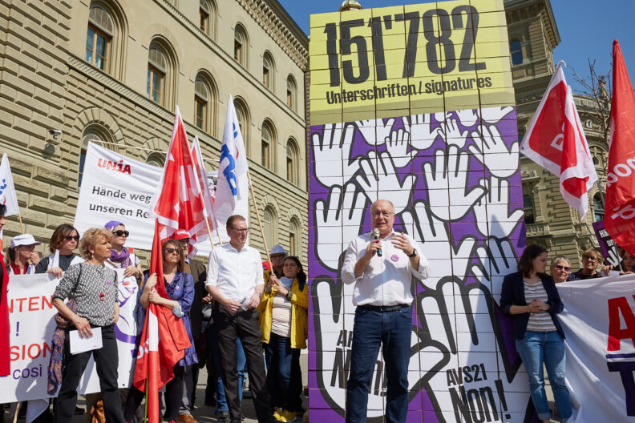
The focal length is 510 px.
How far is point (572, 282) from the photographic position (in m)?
5.32

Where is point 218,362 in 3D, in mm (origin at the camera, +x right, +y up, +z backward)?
(-1108, -1682, -5670)

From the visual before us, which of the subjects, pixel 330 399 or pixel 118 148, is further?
pixel 118 148

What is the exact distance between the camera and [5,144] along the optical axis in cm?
1021

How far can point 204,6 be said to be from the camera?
20.7 m

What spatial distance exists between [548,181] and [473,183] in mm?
30340

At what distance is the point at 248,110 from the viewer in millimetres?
23112

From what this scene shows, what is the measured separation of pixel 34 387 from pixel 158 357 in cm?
129

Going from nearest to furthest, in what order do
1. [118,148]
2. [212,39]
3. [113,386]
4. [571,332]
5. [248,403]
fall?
1. [113,386]
2. [571,332]
3. [248,403]
4. [118,148]
5. [212,39]

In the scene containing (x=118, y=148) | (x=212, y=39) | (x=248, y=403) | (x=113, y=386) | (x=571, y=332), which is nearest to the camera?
(x=113, y=386)

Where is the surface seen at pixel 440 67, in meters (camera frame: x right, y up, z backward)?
(1.41, 1.66, -5.91)

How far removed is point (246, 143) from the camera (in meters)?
23.2

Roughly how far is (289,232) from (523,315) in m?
21.8

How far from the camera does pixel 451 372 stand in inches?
206

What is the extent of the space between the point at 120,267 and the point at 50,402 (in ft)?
5.86

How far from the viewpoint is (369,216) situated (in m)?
5.64

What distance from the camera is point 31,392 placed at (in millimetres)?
4757

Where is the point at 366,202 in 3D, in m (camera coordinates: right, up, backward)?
(0.54, 0.10, -5.67)

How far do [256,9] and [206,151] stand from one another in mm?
9418

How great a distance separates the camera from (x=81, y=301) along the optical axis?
14.0 feet

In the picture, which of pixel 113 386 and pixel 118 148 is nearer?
pixel 113 386

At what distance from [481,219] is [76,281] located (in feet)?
13.3
